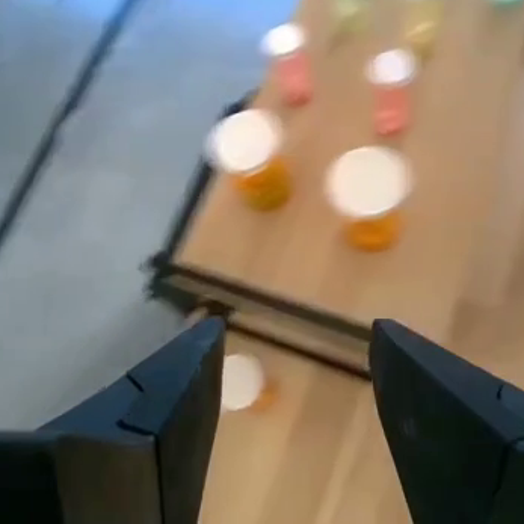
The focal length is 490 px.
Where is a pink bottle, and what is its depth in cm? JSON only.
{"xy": [283, 46], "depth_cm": 36.1}
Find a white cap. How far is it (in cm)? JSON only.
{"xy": [369, 175], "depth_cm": 29.6}
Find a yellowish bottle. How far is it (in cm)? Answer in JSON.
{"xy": [417, 5], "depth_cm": 35.7}
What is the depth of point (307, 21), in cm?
43.9
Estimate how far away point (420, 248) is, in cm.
33.5
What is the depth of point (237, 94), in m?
1.669
